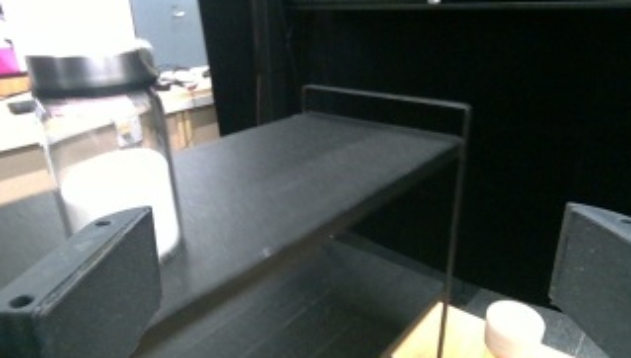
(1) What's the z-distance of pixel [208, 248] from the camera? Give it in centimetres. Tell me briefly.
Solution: 24.8cm, roughly.
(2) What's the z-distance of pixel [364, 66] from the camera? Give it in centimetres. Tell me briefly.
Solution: 142.4cm, roughly.
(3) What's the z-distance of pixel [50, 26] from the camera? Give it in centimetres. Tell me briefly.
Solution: 166.1cm, roughly.
